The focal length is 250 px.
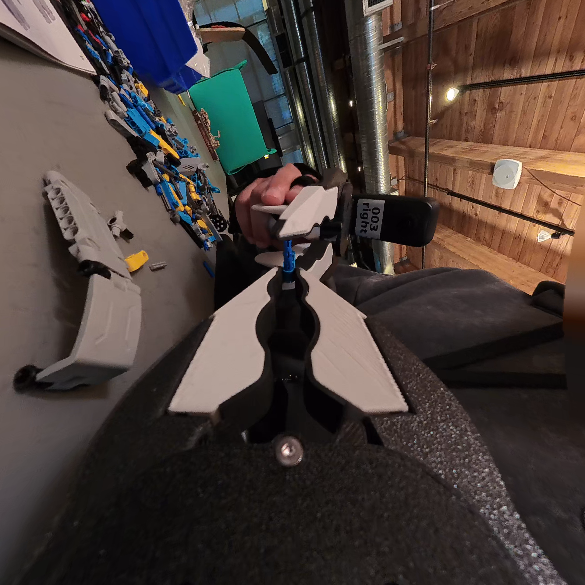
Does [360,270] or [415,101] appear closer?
[360,270]

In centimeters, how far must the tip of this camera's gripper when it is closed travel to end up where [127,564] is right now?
13.0

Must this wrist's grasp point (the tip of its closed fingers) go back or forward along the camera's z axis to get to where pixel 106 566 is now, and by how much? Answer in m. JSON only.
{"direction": "back", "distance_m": 0.115}

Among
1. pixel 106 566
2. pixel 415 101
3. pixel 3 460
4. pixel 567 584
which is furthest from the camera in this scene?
pixel 415 101

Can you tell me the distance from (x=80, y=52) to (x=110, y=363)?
287 millimetres

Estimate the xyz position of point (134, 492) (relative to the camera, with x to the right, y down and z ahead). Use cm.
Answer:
(-2.9, 3.7, 4.5)

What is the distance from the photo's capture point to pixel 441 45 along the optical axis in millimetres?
2839

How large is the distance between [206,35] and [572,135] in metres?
2.922

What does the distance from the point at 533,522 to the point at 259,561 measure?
22.6 centimetres

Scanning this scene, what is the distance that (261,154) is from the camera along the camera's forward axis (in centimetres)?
133.5

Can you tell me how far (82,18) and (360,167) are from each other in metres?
5.347

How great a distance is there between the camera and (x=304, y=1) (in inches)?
157.03

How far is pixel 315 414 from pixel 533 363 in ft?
0.930

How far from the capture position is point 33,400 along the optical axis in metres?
0.084

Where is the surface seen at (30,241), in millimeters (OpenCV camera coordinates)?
(-113, -22, 106)

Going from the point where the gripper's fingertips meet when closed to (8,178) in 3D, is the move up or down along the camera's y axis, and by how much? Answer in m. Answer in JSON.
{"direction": "up", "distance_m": 0.036}

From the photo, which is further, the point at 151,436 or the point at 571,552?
the point at 571,552

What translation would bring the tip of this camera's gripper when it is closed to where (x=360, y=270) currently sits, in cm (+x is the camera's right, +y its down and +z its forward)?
(12.8, -2.6, 30.6)

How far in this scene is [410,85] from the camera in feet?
11.388

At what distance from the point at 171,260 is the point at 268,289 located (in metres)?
0.165

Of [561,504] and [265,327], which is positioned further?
[561,504]

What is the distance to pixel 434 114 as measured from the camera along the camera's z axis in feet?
10.783

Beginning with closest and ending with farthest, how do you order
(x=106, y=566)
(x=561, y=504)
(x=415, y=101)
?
(x=106, y=566), (x=561, y=504), (x=415, y=101)

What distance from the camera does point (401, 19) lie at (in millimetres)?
3169

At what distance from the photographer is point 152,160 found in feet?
0.887

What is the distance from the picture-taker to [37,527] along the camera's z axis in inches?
2.87

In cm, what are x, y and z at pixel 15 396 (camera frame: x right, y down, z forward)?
(-9.0, 3.4, 8.0)
